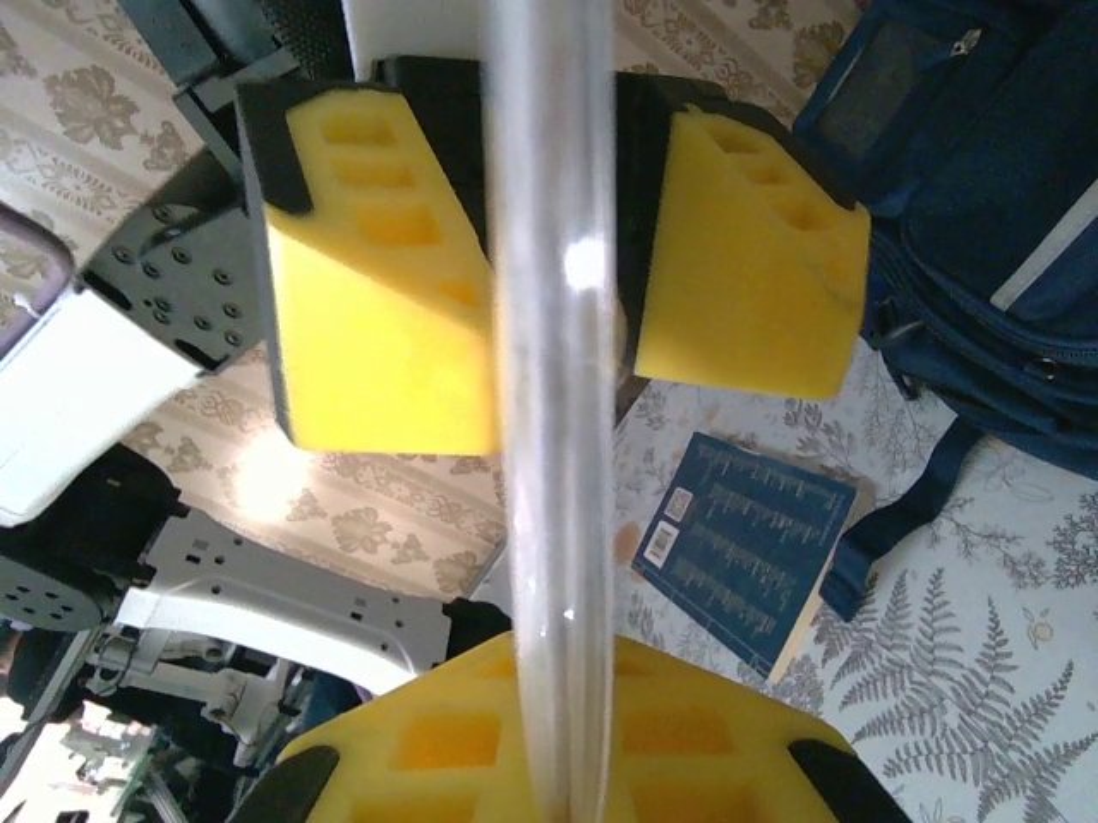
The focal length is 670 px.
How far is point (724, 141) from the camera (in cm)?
12.6
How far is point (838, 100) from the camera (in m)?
0.471
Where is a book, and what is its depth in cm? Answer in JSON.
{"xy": [738, 544], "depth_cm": 46.6}
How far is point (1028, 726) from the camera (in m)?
0.283
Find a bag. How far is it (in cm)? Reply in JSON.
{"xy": [970, 158], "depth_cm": 33.3}
